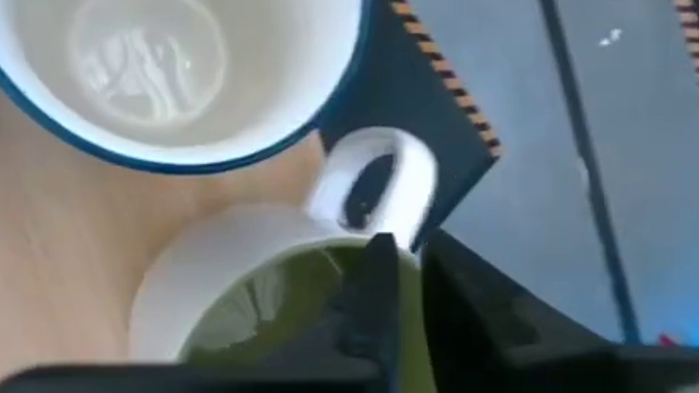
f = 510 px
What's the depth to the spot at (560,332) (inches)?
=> About 2.5 in
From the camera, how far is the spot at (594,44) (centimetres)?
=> About 165.5 cm
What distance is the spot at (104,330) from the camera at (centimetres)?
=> About 20.2 cm
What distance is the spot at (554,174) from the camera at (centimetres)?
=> About 163.3 cm
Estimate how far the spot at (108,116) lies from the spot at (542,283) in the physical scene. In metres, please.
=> About 1.665 m
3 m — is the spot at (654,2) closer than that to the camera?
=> Yes
